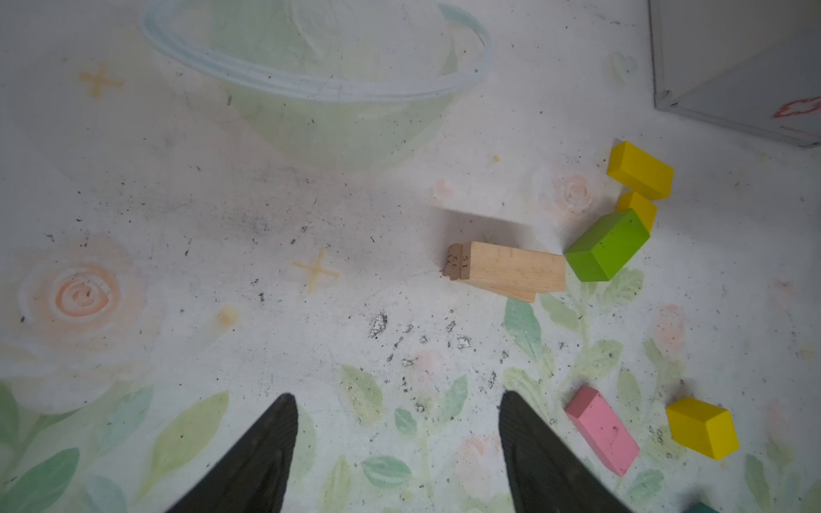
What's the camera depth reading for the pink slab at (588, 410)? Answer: 23.1 cm.
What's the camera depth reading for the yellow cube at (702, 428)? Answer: 24.0 cm.
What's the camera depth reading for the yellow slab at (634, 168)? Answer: 27.4 cm.
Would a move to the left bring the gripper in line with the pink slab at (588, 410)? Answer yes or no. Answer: No.
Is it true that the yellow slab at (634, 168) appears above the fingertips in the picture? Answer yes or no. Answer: Yes.
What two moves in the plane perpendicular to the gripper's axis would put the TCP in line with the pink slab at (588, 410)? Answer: Right 15.3 cm / down 12.5 cm.
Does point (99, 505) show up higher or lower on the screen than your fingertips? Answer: Lower.
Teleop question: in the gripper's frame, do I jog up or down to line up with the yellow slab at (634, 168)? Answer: Up.
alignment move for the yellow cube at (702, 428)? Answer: Right 25.4 cm / down 14.6 cm.
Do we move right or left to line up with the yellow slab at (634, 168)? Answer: Right.
